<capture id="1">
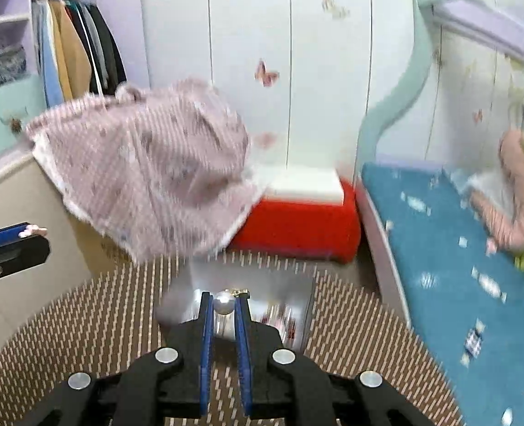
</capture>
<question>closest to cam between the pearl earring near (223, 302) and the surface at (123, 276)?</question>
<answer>pearl earring near (223, 302)</answer>
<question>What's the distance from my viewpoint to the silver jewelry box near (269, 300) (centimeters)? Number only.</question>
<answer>32.1</answer>
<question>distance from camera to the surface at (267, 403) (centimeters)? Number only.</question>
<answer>6.0</answer>
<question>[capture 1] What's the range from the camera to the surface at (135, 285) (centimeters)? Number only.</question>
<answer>35.1</answer>
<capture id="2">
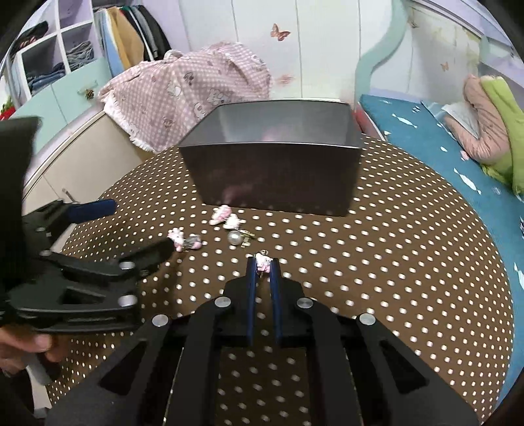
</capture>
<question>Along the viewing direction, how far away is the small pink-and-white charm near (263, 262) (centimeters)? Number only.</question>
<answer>13.3</answer>
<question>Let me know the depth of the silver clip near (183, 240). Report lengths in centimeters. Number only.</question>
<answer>16.1</answer>
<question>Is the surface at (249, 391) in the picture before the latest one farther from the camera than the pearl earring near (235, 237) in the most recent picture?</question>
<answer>No</answer>
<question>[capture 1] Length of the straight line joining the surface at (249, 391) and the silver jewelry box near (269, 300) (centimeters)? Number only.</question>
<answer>26.2</answer>
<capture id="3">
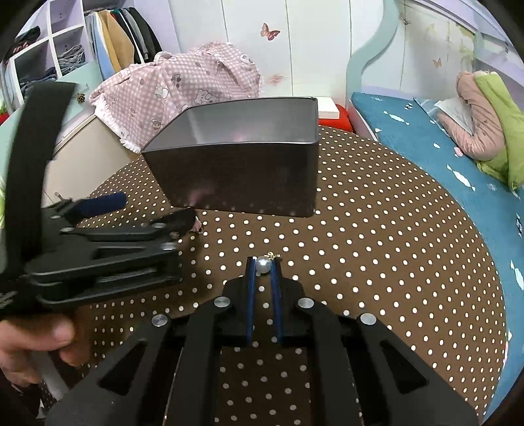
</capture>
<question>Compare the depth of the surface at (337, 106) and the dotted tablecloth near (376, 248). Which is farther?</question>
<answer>surface at (337, 106)</answer>
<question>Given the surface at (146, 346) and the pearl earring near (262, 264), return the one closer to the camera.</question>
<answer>surface at (146, 346)</answer>
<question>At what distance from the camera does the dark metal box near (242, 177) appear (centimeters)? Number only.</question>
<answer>14.2</answer>
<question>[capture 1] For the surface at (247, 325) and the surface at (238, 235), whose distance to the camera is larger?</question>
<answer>surface at (238, 235)</answer>
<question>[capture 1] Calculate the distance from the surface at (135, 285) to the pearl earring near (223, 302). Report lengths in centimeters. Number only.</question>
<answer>28.5</answer>
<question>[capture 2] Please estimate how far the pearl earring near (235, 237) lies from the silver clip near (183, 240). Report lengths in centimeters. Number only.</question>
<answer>4.6</answer>
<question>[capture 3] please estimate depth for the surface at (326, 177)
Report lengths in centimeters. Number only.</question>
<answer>18.9</answer>
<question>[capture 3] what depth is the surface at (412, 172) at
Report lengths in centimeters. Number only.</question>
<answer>18.0</answer>
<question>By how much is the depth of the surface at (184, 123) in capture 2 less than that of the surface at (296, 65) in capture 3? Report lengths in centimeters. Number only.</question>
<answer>38.0</answer>
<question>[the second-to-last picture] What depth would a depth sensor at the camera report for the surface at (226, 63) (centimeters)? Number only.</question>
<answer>77.9</answer>
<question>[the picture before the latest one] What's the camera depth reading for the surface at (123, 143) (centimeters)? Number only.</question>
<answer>79.6</answer>
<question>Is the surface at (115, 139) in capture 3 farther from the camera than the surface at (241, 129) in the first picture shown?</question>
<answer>No</answer>
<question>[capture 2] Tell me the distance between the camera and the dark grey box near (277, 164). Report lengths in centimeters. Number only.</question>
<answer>13.8</answer>
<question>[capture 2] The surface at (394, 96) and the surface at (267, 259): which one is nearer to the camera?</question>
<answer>surface at (267, 259)</answer>
